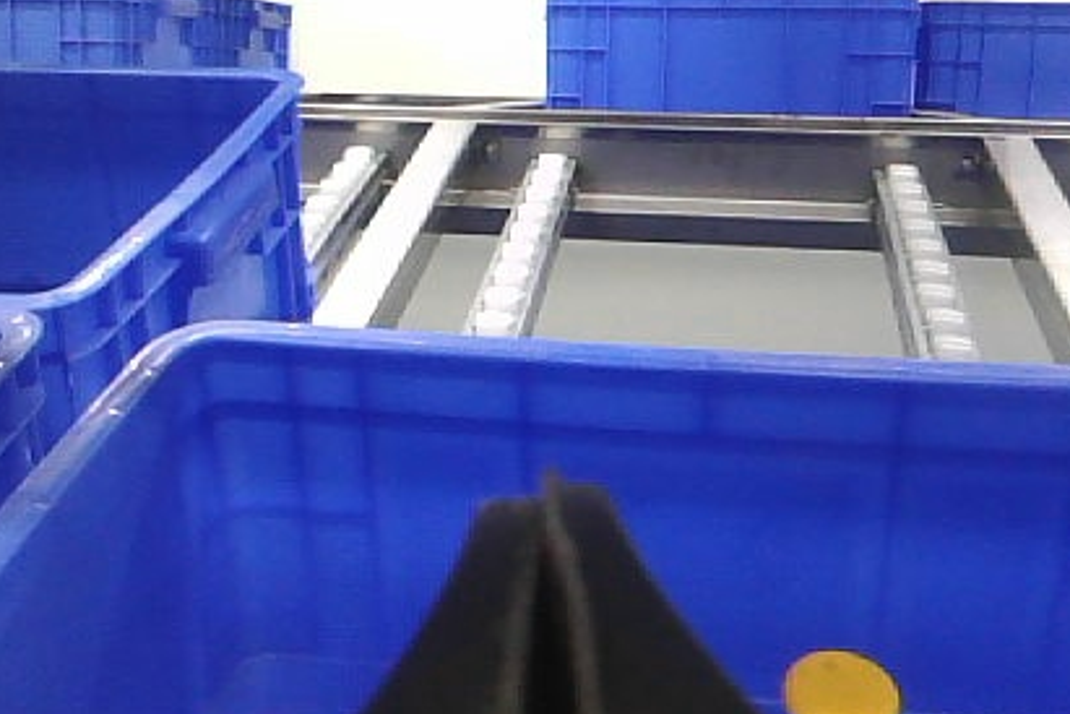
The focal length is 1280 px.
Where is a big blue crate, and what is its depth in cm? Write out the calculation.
Location: (829, 48)
Edges: (550, 48), (915, 48)
Apparent size = 915 - 550 = 365 px
Real size: about 42.2 cm
Distance from the camera = focal length * real size / apparent size = 1280 * 42.2 / 365 = 148.0 cm
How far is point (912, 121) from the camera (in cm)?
116.1
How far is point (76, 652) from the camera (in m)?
0.42
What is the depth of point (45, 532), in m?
0.41
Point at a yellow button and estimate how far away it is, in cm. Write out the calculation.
Location: (842, 697)
Edges: (784, 698), (899, 698)
Apparent size = 899 - 784 = 115 px
Real size: about 3.8 cm
Distance from the camera = focal length * real size / apparent size = 1280 * 3.8 / 115 = 42.3 cm
